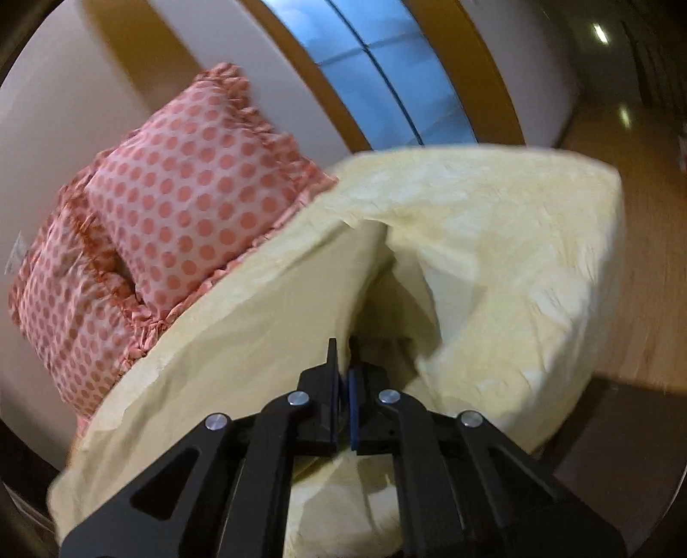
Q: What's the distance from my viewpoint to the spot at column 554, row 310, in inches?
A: ~3.8 in.
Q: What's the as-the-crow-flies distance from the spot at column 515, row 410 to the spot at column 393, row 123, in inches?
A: ~49.9 in.
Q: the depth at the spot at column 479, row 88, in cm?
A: ~100.7 cm.
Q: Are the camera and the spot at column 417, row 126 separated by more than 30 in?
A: Yep.
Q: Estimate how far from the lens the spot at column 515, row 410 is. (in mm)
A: ~80 mm.
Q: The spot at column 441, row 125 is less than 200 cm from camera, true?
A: Yep.
